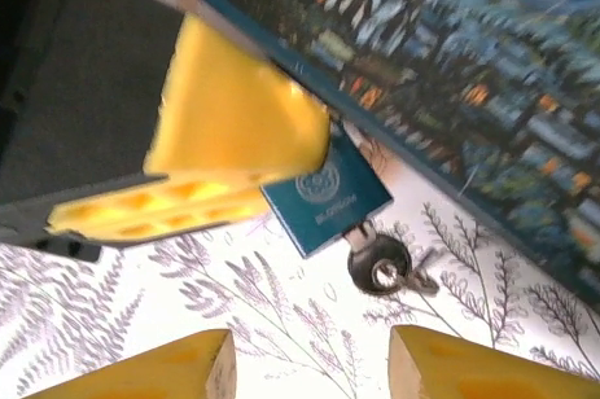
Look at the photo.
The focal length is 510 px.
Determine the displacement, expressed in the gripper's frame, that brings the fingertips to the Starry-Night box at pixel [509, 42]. right by 33 mm, up by 54 mm, forward by 15 mm
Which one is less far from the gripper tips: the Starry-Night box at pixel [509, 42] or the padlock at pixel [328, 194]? the padlock
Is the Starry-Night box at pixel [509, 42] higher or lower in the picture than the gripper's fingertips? higher
